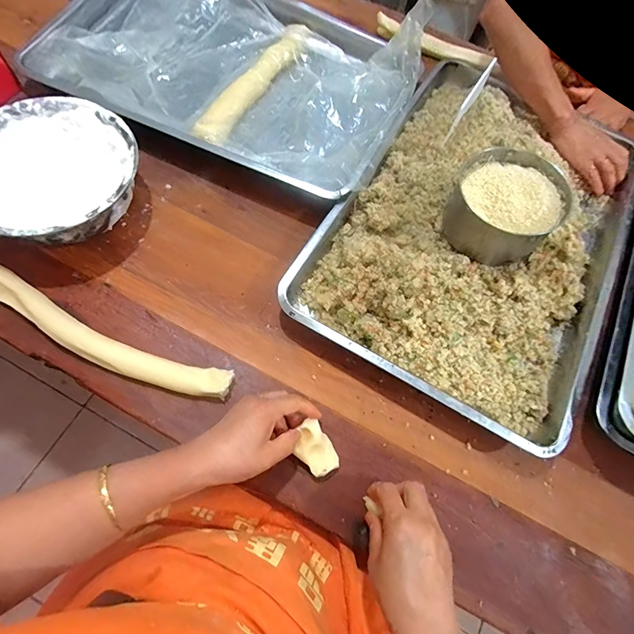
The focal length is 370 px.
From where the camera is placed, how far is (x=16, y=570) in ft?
0.924

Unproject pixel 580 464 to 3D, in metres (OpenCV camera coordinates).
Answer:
(0.339, 0.190, 0.472)

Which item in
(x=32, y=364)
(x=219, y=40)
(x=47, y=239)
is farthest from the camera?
(x=32, y=364)

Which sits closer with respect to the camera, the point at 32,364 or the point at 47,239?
the point at 47,239

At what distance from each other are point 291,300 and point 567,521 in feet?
1.423

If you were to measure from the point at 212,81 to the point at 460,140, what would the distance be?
44.5cm

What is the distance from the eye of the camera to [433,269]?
0.488 meters

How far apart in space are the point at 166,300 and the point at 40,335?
0.513 feet

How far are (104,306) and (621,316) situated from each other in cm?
69.5

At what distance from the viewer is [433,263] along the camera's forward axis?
49.7 cm

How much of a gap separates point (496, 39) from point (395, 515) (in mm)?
700

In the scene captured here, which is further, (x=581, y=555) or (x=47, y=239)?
(x=47, y=239)

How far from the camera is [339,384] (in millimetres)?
478

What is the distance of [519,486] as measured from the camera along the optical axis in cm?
44.8

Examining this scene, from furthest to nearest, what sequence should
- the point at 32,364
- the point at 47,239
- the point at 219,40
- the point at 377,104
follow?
1. the point at 32,364
2. the point at 219,40
3. the point at 377,104
4. the point at 47,239

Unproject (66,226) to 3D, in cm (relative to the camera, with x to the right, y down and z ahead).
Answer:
(-30.3, -11.0, 44.3)

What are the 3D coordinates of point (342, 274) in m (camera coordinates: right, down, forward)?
(0.035, -0.058, 0.503)

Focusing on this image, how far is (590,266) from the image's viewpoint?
567 millimetres

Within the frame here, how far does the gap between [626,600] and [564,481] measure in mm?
134

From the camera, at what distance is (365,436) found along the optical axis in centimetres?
45.7

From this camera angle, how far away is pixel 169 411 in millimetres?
450

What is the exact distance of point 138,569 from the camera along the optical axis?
34.3 centimetres

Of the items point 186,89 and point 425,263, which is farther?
point 186,89
